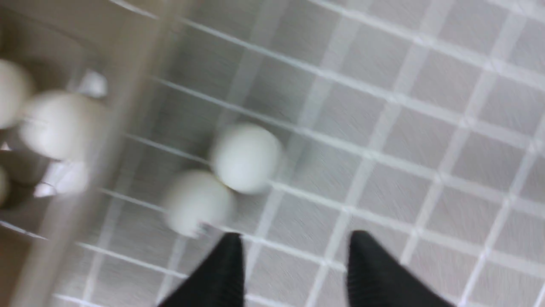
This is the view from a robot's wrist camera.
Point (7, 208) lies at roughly 0.25 metres from the camera.
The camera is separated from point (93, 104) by 0.23 metres.
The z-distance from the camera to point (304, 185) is 0.25 metres.
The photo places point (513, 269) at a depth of 0.26 metres.
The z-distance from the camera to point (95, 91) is 0.24 metres.
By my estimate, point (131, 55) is 0.24 metres from the camera.
